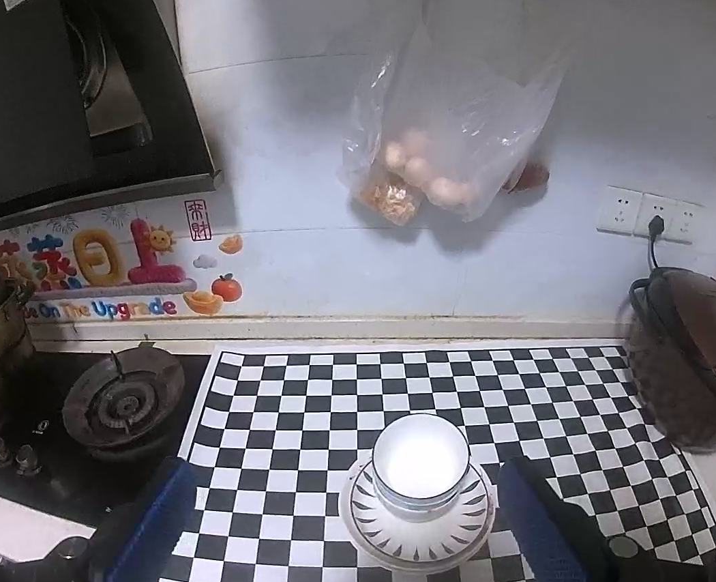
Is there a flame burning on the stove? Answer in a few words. No, it isn't lit.
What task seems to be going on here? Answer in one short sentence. The gripper seems to be handling a bowl and plate, either stacking them or getting ready to pick one up.
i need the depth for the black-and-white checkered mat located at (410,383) 73 cm.
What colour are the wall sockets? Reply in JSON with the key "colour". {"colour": "white"}
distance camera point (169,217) 71 cm.
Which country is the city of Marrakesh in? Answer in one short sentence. Marrakesh is in Morocco.
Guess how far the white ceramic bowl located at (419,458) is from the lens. 45 cm.
